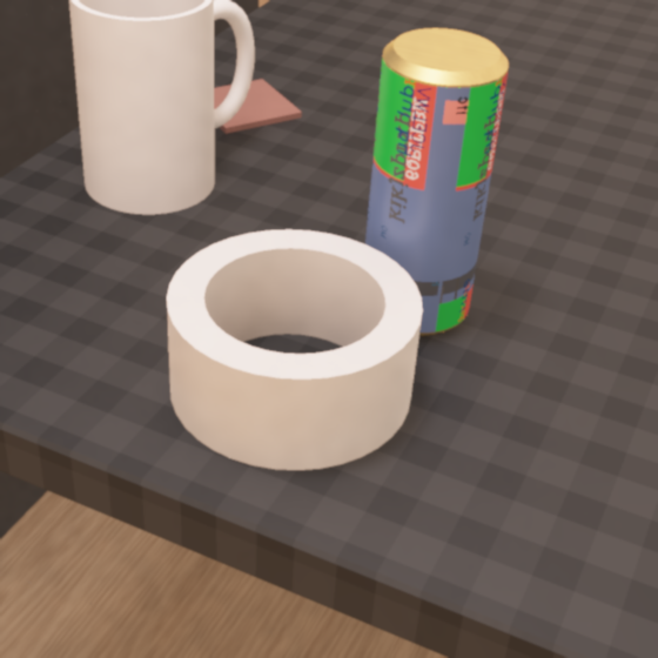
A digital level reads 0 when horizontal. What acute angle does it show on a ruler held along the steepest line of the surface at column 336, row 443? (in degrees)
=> 90
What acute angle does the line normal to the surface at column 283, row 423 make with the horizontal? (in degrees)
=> 0
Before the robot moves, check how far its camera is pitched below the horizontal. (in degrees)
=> 37
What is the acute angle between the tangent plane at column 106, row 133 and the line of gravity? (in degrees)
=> 0
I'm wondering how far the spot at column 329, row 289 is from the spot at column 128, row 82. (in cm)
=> 15.4
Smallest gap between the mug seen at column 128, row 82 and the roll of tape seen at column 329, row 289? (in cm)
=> 10.5
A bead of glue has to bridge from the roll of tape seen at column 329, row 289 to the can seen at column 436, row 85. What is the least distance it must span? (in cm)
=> 0.7
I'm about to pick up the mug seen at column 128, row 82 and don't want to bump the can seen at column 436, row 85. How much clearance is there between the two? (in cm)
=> 11.9
